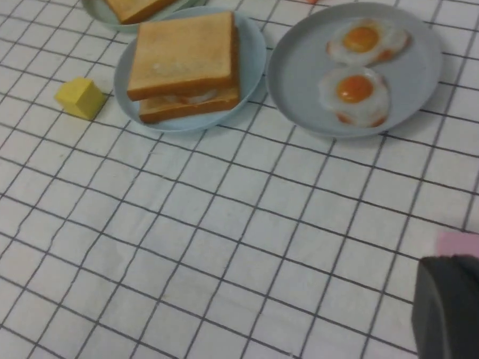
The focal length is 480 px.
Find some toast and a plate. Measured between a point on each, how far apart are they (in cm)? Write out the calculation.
Toast: pixel (182, 66), depth ≈ 54.1 cm
Plate: pixel (300, 63), depth ≈ 56.3 cm
Gap across the image ≈ 13.5 cm
Depth gap = 56.3 - 54.1 = 2.2 cm
Total distance = sqrt(gap across the image^2 + depth gap^2) = sqrt(13.5^2 + 2.2^2) = 13.7 cm
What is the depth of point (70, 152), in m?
0.57
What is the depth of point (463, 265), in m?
0.10
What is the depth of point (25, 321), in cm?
48.2
